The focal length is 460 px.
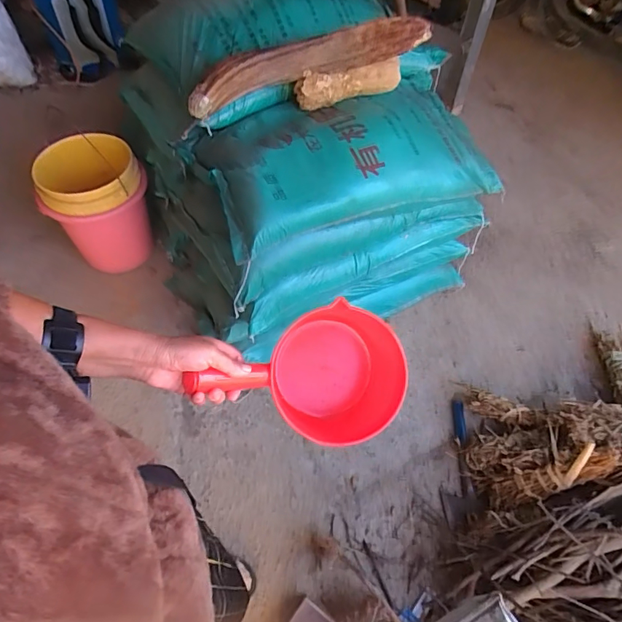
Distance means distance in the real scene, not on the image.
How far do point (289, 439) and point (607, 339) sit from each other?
112.1 cm

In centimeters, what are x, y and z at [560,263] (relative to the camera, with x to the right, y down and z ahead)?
(93.3, -17.5, 174.2)

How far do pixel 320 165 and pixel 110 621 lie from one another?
1063 millimetres

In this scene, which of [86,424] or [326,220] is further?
[326,220]

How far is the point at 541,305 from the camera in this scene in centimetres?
164.6

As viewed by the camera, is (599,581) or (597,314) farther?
(597,314)

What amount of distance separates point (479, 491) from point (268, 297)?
77.1cm

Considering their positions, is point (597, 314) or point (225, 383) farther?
point (597, 314)

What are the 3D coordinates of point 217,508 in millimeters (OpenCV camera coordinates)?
(-254, 538, 1224)

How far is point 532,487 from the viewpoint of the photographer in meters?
1.17

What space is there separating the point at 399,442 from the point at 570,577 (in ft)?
1.61

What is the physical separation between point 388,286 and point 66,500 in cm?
135.0

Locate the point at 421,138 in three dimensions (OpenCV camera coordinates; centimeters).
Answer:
(30.5, -47.4, 127.8)

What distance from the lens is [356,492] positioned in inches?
49.14

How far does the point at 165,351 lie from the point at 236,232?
675 mm

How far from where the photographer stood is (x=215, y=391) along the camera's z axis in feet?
1.65

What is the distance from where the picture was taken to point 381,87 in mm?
1300

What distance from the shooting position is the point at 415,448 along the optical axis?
1.33 m

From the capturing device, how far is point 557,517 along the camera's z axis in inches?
41.50

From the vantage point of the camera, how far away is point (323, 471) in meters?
1.28

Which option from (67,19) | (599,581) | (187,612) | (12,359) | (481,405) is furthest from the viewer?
(67,19)

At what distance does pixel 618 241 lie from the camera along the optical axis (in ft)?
6.08

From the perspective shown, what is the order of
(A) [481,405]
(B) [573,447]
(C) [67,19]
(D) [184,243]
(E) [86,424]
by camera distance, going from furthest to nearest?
(C) [67,19]
(D) [184,243]
(A) [481,405]
(B) [573,447]
(E) [86,424]
